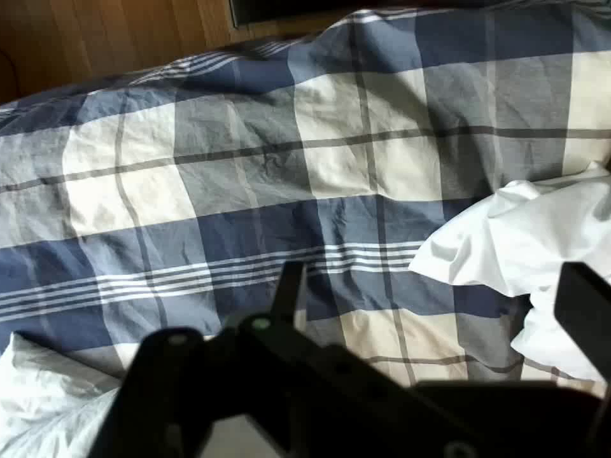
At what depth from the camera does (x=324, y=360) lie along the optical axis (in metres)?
0.095

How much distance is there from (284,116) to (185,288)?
0.856 ft

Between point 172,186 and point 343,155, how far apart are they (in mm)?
215

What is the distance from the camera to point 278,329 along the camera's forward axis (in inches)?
4.56

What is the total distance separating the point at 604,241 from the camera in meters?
0.386

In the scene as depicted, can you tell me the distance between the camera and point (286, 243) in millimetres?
587

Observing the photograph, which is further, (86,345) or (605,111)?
(86,345)

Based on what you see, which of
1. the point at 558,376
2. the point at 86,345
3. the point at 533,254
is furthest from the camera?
the point at 86,345

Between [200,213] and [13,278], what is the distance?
0.934 ft

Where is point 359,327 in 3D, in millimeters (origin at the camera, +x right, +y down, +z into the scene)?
(72, 129, 607)

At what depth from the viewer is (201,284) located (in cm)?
62.1

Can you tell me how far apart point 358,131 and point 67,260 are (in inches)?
16.49

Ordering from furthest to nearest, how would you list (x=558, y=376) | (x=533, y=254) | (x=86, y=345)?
(x=86, y=345) → (x=558, y=376) → (x=533, y=254)

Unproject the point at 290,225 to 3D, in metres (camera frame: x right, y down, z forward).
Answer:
(-0.018, -0.004, 0.579)

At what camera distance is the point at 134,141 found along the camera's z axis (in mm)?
590

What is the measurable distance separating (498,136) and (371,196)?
6.12 inches

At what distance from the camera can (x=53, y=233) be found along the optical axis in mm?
635

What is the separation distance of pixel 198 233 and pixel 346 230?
188 millimetres

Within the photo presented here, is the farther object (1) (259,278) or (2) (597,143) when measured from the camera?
(1) (259,278)

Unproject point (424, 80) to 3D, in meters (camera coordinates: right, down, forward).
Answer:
(0.131, -0.163, 0.505)

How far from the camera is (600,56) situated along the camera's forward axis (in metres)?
0.426

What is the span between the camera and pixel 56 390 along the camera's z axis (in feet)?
2.215

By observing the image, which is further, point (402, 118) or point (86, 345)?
point (86, 345)
